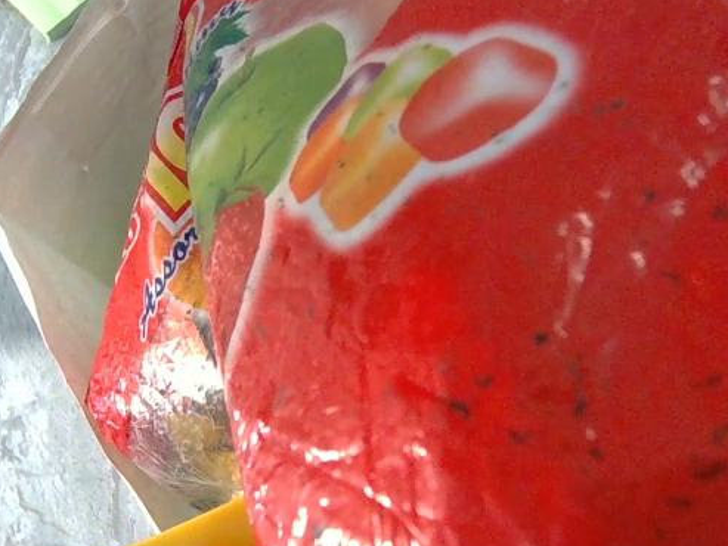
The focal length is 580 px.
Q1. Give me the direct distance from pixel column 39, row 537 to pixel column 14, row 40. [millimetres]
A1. Somewhere around 355 millimetres.

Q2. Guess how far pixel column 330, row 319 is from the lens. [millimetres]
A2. Looks like 59 millimetres.

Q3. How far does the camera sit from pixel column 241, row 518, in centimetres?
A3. The camera is 7.2 centimetres from pixel column 241, row 518.

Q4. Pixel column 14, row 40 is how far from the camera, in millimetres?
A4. Somewhere near 425 millimetres.

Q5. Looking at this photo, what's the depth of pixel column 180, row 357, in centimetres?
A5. It's 10.8 centimetres away.

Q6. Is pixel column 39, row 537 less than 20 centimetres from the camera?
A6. No.

